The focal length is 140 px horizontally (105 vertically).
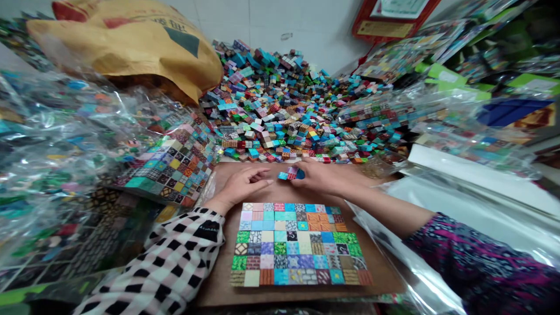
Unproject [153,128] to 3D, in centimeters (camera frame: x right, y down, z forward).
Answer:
(-26.6, -8.1, 27.9)

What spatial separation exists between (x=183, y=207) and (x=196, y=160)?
13.7 cm

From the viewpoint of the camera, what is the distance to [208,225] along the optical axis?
211mm

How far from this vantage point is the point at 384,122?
1.539 feet

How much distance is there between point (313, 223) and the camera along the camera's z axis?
0.256 metres

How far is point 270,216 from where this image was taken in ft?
0.840

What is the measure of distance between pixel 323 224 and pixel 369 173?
0.250 metres

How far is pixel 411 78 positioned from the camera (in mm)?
690

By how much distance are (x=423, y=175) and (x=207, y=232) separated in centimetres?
50.8

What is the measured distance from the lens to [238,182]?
279 mm

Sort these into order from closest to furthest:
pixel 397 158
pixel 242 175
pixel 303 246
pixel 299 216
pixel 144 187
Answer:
pixel 144 187 < pixel 303 246 < pixel 299 216 < pixel 242 175 < pixel 397 158

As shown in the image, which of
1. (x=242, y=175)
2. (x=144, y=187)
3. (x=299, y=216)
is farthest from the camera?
(x=242, y=175)

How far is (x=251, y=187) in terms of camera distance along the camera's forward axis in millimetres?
274

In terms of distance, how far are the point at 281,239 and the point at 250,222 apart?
0.063 metres

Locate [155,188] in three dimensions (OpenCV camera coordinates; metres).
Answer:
(-0.190, 0.063, 0.201)

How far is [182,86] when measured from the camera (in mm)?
268

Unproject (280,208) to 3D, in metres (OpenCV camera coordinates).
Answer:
(0.001, 0.132, 0.270)

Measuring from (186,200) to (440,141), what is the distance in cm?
67.9

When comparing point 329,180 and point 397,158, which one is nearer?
point 329,180

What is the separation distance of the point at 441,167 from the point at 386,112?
0.777ft

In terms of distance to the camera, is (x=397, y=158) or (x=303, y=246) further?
(x=397, y=158)

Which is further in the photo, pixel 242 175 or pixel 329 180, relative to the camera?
pixel 242 175

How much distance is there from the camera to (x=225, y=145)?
367 millimetres
